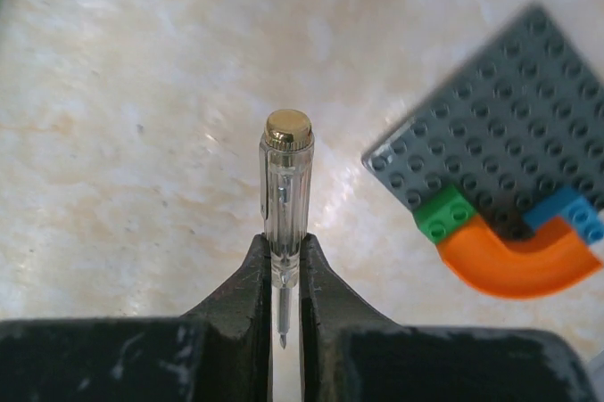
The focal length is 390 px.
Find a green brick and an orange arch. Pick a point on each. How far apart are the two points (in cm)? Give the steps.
Green brick: pixel (446, 213), depth: about 22.4 cm
Orange arch: pixel (516, 259), depth: about 21.4 cm
Offset in the image plane: about 4.4 cm
Depth offset = 22.4 - 21.4 = 1.0 cm
Total distance = sqrt(offset in the image plane^2 + depth offset^2) = sqrt(4.4^2 + 1.0^2) = 4.5 cm
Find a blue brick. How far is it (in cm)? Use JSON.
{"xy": [569, 210], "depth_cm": 21.9}
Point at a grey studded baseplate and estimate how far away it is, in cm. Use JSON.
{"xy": [520, 135], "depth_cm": 22.7}
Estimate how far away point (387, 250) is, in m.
0.274
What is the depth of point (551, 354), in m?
0.032
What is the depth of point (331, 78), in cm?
23.3
